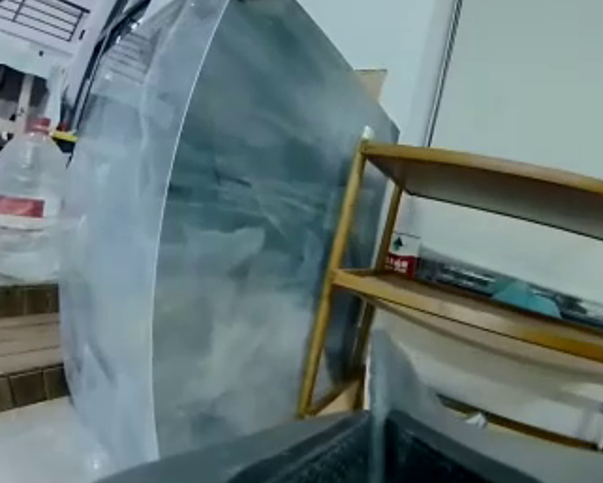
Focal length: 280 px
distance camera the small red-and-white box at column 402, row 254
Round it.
About 69 centimetres from the camera.

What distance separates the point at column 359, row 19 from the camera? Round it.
Maybe 81 centimetres.

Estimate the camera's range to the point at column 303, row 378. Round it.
Close to 51 centimetres.

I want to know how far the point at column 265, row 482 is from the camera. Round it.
Looks like 6 centimetres.

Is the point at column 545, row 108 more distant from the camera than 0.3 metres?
yes

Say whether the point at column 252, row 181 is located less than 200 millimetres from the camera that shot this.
no

